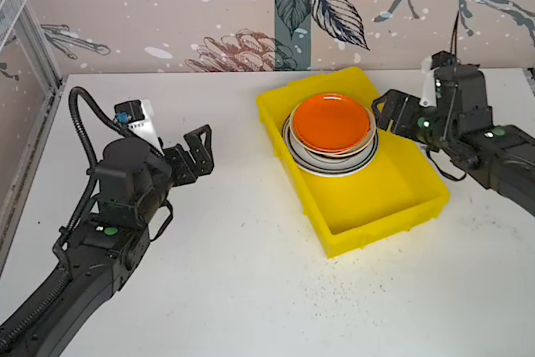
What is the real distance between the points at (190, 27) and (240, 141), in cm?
30.7
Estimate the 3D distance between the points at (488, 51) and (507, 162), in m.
0.718
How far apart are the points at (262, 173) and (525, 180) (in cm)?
57.1
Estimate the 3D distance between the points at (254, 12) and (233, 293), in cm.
60.7
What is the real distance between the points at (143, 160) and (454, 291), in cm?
61.1
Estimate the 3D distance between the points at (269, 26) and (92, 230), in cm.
70.9
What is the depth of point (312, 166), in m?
1.018
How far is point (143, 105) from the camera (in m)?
0.748
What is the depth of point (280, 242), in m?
0.971
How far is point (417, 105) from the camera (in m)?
0.808
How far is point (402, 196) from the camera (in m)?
1.028
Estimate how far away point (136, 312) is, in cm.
87.7
